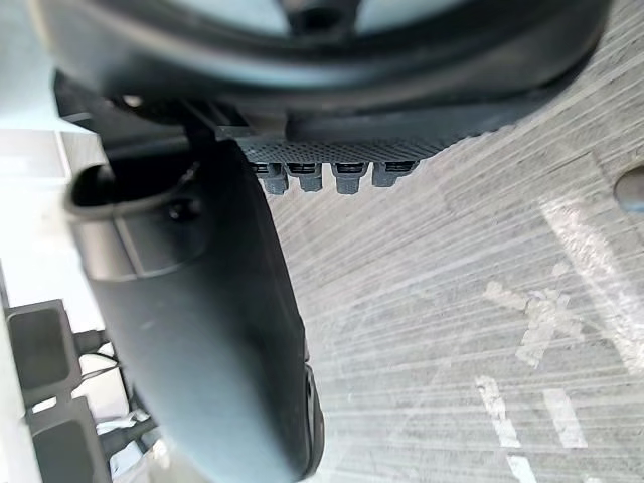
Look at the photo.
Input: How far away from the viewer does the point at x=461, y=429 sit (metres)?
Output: That's 0.693 m.
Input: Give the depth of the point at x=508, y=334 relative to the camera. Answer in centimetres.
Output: I'd say 59.9 cm.
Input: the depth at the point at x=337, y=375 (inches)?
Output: Maybe 37.2 in.
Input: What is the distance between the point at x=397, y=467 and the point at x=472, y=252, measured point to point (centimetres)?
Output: Roughly 64.5 cm.
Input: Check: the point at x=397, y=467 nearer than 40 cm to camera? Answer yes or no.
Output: no
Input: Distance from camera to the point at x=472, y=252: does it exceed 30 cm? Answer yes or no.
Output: yes
